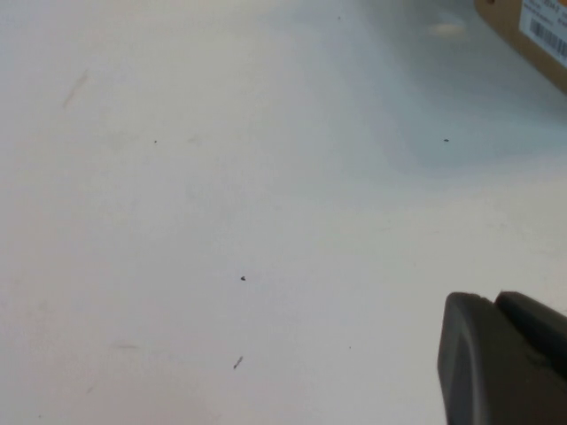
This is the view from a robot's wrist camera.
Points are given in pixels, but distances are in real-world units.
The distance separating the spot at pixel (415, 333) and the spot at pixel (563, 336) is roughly 160 millimeters.
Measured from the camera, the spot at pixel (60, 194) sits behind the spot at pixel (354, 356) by 112 millimeters.
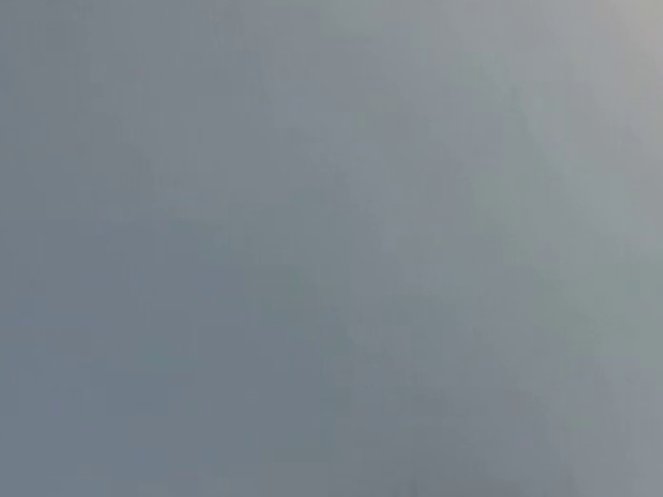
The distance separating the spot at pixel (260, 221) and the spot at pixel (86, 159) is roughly 127 millimeters.
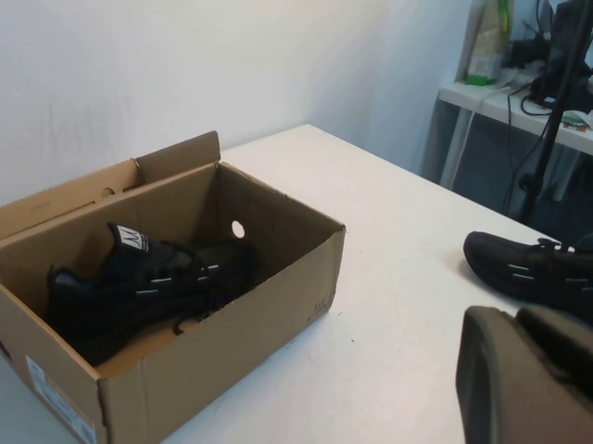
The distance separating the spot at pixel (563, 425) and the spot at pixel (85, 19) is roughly 818 millimeters.
